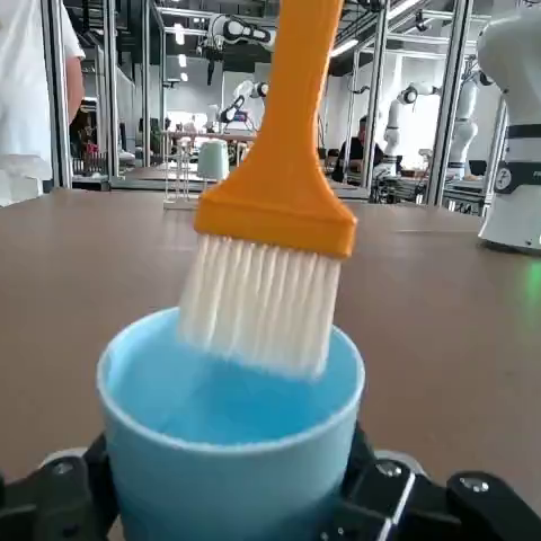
In the wrist cam, what up/down offset separates the end effector's pointing axis from the brush at x=278, y=192? Reply in plain English. According to the wrist camera, the brush at x=278, y=192 sits relative to the claw's center line at 7.7cm up.
By how much, and which way, is the brush at x=278, y=192 off to the side of the gripper? Reply in plain English. Relative to the jaws, the side-to-side position of the brush at x=278, y=192 is 1.3cm right.
How far are the fingers' ends from the blue cup at x=228, y=473? Reply in plain English. The straight-line distance between the gripper tips and the blue cup at x=228, y=473 is 6.9cm.
Distance of the brush at x=278, y=192 from the lens? Reply in plain English. The distance from the camera to the brush at x=278, y=192 comes out to 10.7cm.
